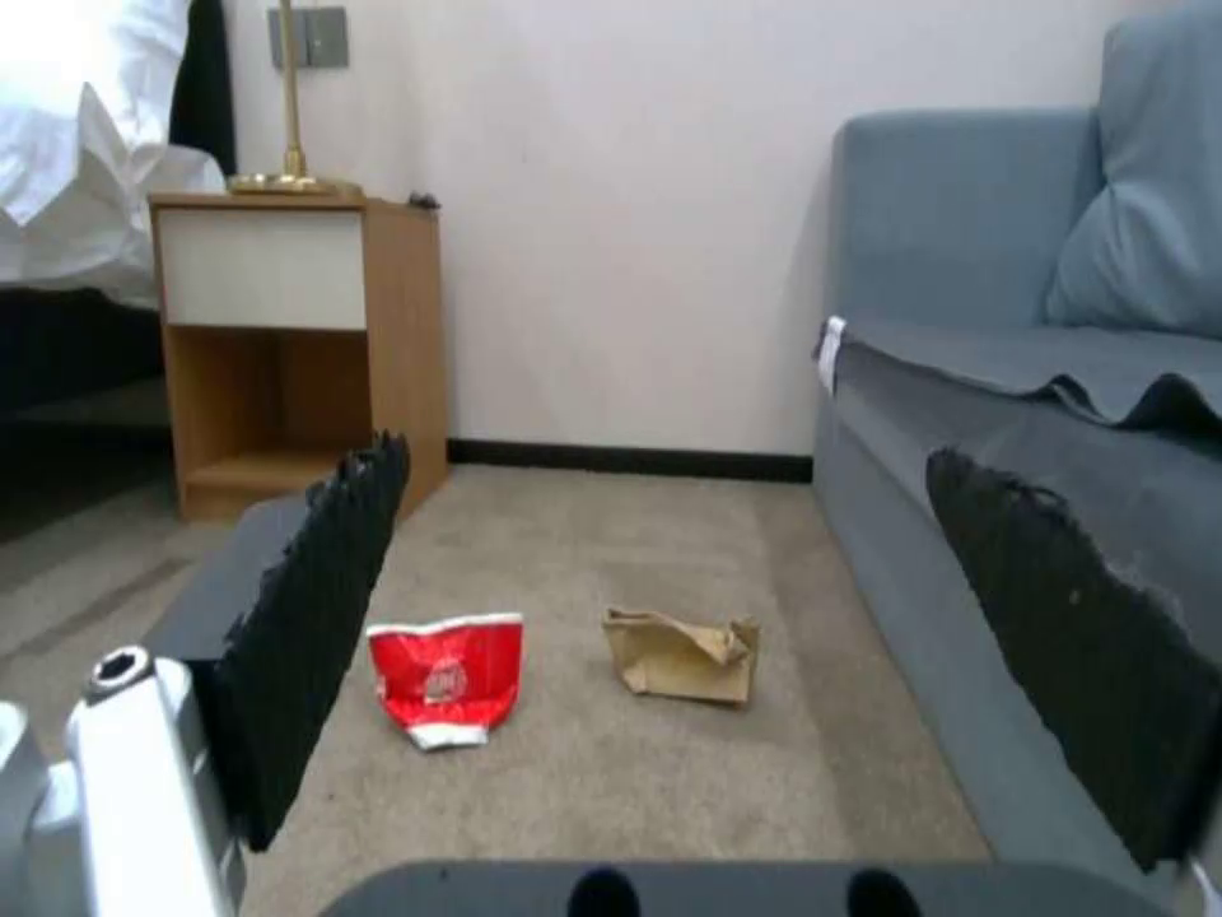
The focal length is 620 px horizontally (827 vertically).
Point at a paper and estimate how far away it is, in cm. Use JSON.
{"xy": [668, 657], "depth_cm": 73.4}
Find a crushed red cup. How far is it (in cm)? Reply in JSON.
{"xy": [447, 673], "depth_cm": 66.9}
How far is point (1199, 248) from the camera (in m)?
0.839
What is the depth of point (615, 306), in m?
1.395
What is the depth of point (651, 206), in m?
1.353
